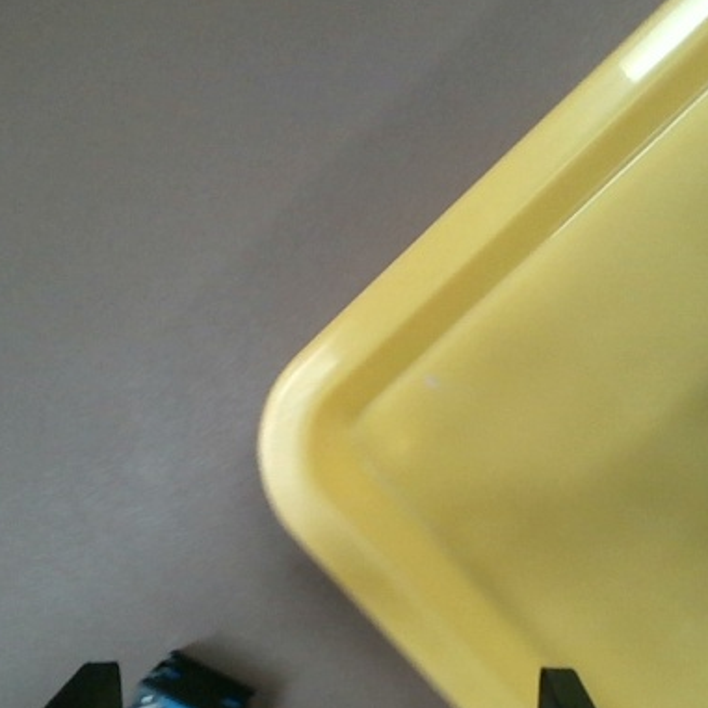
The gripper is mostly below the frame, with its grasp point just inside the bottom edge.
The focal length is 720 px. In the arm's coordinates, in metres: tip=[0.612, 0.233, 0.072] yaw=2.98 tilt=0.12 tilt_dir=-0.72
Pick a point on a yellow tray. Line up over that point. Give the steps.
Yellow tray: pixel (552, 448)
Spot straight below the gripper: (363, 622)
Offset right in the picture ≈ 0.058 m
Offset up in the picture ≈ 0.048 m
Picture right, in the arm's axes = (cos(yaw), sin(yaw)) = (cos(2.98), sin(2.98)) = (-0.987, 0.161)
Picture up, in the arm's axes = (-sin(yaw), cos(yaw)) = (-0.161, -0.987)
Move = offset right × picture right + offset up × picture up = 0.058 × (-0.987, 0.161) + 0.048 × (-0.161, -0.987) = (-0.065, -0.038) m
Target = tip + move = (0.612, 0.233) + (-0.065, -0.038) = (0.547, 0.195) m
Length of the move = √((-0.065)² + (-0.038)²) = 0.075 m
Lined up before the move (within 0.02 m)? 0.075 ≥ 0.02, so no
